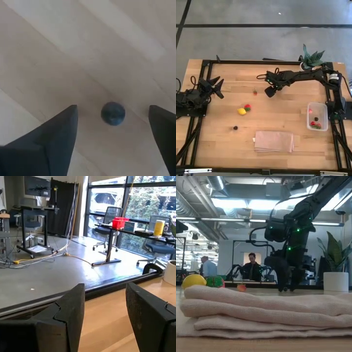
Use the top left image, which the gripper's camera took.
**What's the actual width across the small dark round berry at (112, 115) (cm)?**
Best guess: 1.6 centimeters.

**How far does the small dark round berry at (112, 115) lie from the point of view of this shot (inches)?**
The camera is 4.3 inches from the small dark round berry at (112, 115).

